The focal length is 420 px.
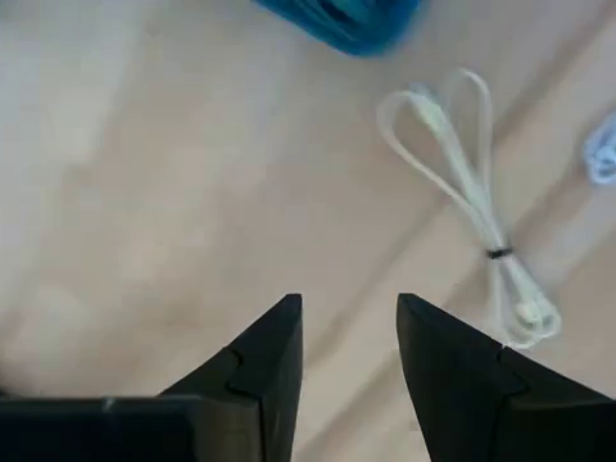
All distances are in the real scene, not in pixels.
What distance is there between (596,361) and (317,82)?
256 millimetres

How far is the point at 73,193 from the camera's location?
273 millimetres

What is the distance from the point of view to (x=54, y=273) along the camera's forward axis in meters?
0.298

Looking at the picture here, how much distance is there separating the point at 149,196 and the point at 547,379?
9.92 inches

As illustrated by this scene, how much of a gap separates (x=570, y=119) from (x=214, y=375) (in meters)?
0.237

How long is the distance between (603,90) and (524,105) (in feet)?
0.130

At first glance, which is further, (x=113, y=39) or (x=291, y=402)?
(x=113, y=39)

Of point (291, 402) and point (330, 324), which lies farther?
point (330, 324)

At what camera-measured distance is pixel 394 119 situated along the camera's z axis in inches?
9.16

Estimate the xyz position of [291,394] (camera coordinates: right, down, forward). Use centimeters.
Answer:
(-0.3, 3.3, 8.4)

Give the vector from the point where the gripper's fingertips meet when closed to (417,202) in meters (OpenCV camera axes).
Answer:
(0.055, -0.038, 0.139)

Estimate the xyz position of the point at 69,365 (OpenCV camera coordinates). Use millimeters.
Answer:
(-190, 107, 329)

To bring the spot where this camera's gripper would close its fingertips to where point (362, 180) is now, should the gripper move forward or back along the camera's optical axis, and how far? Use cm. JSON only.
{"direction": "forward", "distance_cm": 13.9}

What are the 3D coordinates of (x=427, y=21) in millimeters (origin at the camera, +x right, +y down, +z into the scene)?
(62, -108, 214)

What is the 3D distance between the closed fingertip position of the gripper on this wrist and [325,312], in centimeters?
17.8

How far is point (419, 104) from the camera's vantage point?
0.228 meters

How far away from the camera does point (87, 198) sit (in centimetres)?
27.3

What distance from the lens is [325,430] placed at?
0.322 meters

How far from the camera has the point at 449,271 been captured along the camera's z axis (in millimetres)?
262

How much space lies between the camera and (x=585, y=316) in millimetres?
263

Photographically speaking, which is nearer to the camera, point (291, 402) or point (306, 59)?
point (291, 402)

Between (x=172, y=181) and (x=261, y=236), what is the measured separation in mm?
65

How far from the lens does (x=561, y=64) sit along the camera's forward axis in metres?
0.214

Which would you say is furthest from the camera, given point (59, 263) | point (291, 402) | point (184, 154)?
point (59, 263)

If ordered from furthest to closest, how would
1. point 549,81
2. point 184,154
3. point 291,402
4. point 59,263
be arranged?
point 59,263
point 184,154
point 549,81
point 291,402

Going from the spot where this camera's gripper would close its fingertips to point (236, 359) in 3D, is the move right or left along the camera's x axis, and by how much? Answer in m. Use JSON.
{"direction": "left", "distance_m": 0.023}

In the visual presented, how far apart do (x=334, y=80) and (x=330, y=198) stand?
0.223ft
